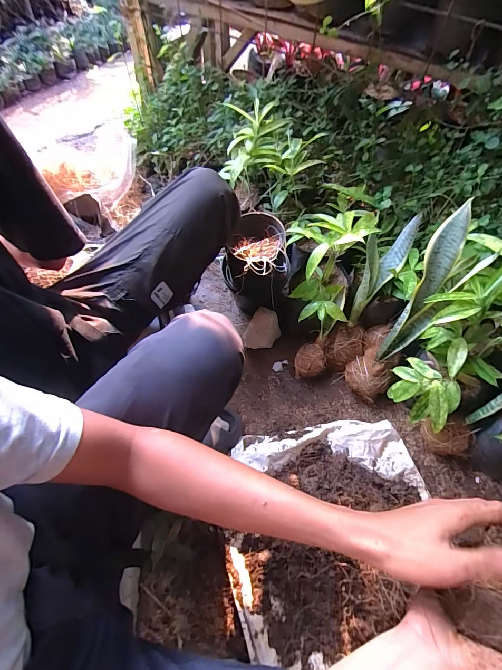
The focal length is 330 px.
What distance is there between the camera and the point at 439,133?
817 millimetres

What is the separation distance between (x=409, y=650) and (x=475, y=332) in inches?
23.29

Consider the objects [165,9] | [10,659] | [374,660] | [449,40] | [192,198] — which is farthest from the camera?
[165,9]

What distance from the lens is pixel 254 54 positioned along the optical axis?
135.0 cm

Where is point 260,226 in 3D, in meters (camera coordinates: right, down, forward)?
(0.023, -0.241, 0.725)

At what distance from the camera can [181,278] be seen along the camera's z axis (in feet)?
2.198

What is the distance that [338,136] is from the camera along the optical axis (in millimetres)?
887

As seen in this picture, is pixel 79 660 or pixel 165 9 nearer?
pixel 79 660

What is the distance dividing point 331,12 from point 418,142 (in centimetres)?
36.7

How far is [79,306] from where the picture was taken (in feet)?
1.898

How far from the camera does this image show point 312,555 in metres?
0.620

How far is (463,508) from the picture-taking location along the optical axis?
0.292 meters

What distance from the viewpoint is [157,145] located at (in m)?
1.130

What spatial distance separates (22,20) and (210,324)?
219.4cm

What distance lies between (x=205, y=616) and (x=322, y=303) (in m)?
0.654

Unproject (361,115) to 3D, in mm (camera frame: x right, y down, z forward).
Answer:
(299, -591, 865)

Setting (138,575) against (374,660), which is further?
(138,575)

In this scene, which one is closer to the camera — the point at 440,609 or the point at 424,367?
the point at 440,609

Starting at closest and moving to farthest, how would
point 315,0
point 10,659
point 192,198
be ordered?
1. point 10,659
2. point 192,198
3. point 315,0

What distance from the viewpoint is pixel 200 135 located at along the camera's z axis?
3.456 ft

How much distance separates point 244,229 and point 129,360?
0.435 meters

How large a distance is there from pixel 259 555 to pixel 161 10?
4.767ft

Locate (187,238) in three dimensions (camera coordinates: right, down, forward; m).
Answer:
(-0.116, -0.179, 0.606)
